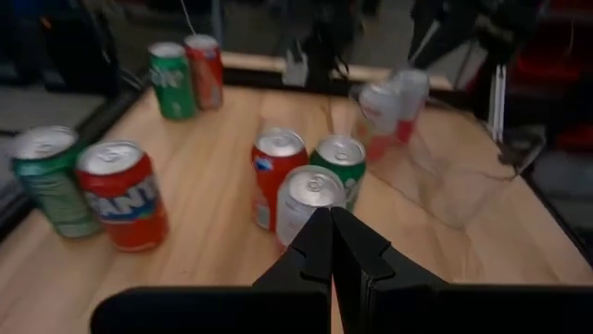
If the green can seen at column 46, row 147 and the silver-topped pale can seen at column 311, row 190 were packed into a tray keeping their left-to-right order from the photo, which end would the green can seen at column 46, row 147 go in, right or left?
left
If the green can seen at column 46, row 147 and the silver-topped pale can seen at column 311, row 190 swapped places, on which side of the green can seen at column 46, row 147 would the silver-topped pale can seen at column 311, row 190 then be in the image, right or left?
left
